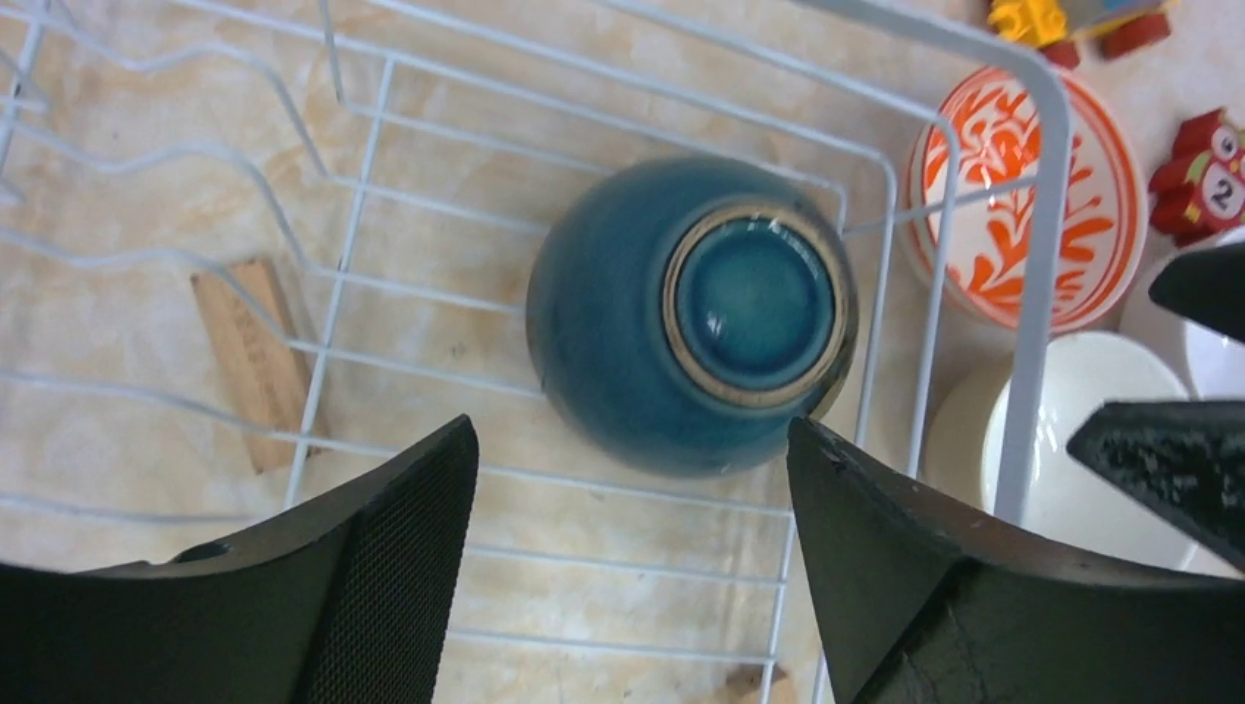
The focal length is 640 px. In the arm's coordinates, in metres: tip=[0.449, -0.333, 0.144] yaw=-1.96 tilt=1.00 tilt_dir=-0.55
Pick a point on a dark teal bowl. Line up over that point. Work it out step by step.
Dark teal bowl: pixel (693, 314)
Spot straight below the gripper: (585, 430)
Offset right in the picture: about 0.025 m
Offset up in the picture: about 0.034 m
Picture right, in the arm's axes = (cos(yaw), sin(yaw)) = (cos(-1.96), sin(-1.96)) = (-0.379, -0.925)
Picture up, in the arm's axes = (-sin(yaw), cos(yaw)) = (0.925, -0.379)
Move = offset right * picture right + offset up * picture up = 0.025 * (-0.379, -0.925) + 0.034 * (0.925, -0.379) = (0.022, -0.036) m
New position = tip + move = (0.449, -0.333) + (0.022, -0.036) = (0.471, -0.369) m
Distance to move = sqrt(0.022^2 + (-0.036)^2) = 0.042 m
Already lined up (within 0.02 m)? 0.042 >= 0.02, so no
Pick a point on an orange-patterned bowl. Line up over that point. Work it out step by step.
Orange-patterned bowl: pixel (987, 109)
Spot straight below the gripper: (585, 430)
Offset right in the picture: about 0.182 m
Offset up in the picture: about 0.143 m
Picture right, in the arm's axes = (cos(yaw), sin(yaw)) = (cos(-1.96), sin(-1.96)) = (-0.379, -0.925)
Picture up, in the arm's axes = (-sin(yaw), cos(yaw)) = (0.925, -0.379)
Move = offset right * picture right + offset up * picture up = 0.182 * (-0.379, -0.925) + 0.143 * (0.925, -0.379) = (0.063, -0.223) m
New position = tip + move = (0.449, -0.333) + (0.063, -0.223) = (0.512, -0.556) m
Distance to move = sqrt(0.063^2 + (-0.223)^2) = 0.232 m
Already lined up (within 0.02 m)? 0.232 >= 0.02, so no
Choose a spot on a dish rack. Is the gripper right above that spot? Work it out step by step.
Dish rack: pixel (637, 132)
Spot straight below the gripper: (585, 430)
Offset right in the picture: about 0.030 m
Offset up in the picture: about 0.129 m
Picture right, in the arm's axes = (cos(yaw), sin(yaw)) = (cos(-1.96), sin(-1.96)) = (-0.379, -0.925)
Picture up, in the arm's axes = (-sin(yaw), cos(yaw)) = (0.925, -0.379)
Move = offset right * picture right + offset up * picture up = 0.030 * (-0.379, -0.925) + 0.129 * (0.925, -0.379) = (0.108, -0.077) m
New position = tip + move = (0.449, -0.333) + (0.108, -0.077) = (0.557, -0.410) m
Distance to move = sqrt(0.108^2 + (-0.077)^2) = 0.133 m
Lined up (within 0.02 m)? 0.133 >= 0.02, so no
